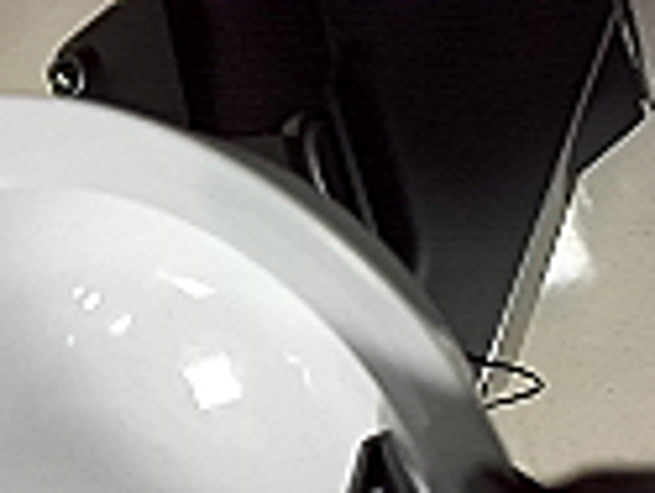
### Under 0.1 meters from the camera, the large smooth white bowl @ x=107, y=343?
No

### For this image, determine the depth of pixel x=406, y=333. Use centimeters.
10.2 centimeters

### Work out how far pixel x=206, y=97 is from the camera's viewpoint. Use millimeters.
560 millimeters

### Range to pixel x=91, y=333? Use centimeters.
15.4 centimeters

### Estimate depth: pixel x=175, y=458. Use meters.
0.158 meters

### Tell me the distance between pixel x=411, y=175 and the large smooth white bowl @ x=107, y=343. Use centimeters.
31.5 centimeters

